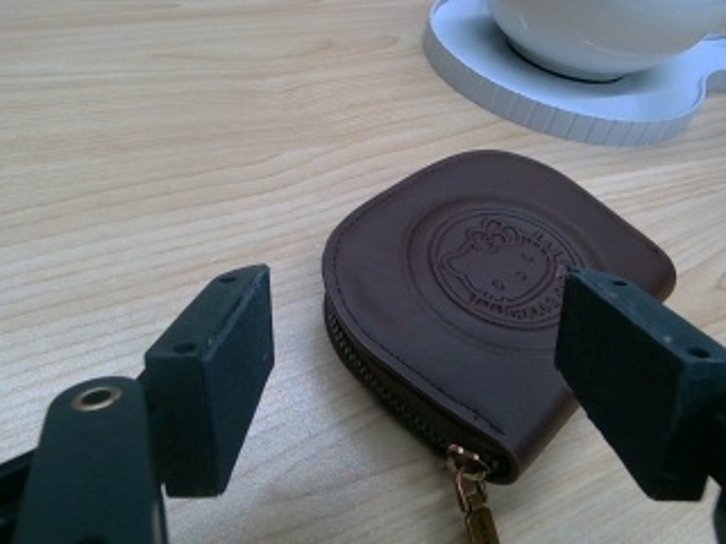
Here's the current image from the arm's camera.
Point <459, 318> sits 13.8 cm from the camera.
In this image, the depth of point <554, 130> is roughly 25.1 cm.
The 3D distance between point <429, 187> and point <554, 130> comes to 11.9 cm.
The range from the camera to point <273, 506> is 12.4 cm.
